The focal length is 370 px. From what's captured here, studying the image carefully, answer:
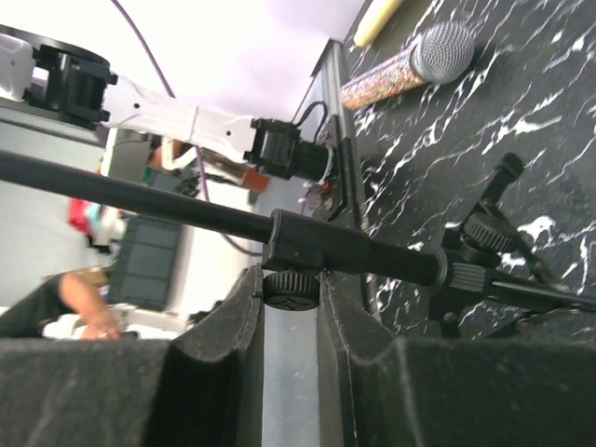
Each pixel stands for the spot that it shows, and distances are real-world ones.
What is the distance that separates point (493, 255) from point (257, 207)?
0.94 meters

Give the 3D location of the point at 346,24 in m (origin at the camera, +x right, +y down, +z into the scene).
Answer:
(0.095, -0.398, 0.712)

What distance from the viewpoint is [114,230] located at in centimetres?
249.0

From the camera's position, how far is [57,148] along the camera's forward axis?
2767mm

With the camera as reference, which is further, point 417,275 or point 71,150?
point 71,150

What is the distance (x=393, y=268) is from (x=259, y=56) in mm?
711

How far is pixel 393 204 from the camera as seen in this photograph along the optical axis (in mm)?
411

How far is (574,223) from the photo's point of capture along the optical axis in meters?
0.22

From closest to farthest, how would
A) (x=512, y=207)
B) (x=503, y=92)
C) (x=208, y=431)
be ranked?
(x=208, y=431), (x=512, y=207), (x=503, y=92)

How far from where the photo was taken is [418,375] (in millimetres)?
40

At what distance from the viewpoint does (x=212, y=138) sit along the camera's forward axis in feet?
1.67

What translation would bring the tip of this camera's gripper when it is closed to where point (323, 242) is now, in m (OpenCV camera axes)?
(0.013, -0.013, 0.013)

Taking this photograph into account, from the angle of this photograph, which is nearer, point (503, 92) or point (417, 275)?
point (417, 275)

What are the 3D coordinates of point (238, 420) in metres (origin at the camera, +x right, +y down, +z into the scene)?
(-0.012, 0.038, 0.072)

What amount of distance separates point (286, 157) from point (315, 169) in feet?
0.18

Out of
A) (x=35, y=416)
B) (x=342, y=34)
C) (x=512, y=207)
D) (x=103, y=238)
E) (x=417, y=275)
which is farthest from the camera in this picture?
(x=103, y=238)

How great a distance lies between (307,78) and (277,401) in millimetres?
662

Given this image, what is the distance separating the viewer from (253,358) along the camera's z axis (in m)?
0.09

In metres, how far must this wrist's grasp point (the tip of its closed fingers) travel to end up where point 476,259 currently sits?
0.11

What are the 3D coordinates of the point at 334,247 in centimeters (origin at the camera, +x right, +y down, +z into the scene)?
(1.6, 0.9, 16.4)

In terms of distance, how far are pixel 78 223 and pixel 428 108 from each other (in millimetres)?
2719

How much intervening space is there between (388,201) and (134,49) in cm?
63.5

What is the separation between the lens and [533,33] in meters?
0.28

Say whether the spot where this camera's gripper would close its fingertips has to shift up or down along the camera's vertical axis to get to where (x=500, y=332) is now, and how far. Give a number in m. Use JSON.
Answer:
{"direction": "down", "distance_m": 0.054}

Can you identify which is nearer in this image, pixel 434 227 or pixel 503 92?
pixel 503 92

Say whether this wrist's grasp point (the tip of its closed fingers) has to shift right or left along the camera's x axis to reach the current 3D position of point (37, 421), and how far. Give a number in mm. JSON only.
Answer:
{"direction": "left", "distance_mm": 20}

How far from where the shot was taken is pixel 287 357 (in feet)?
2.02
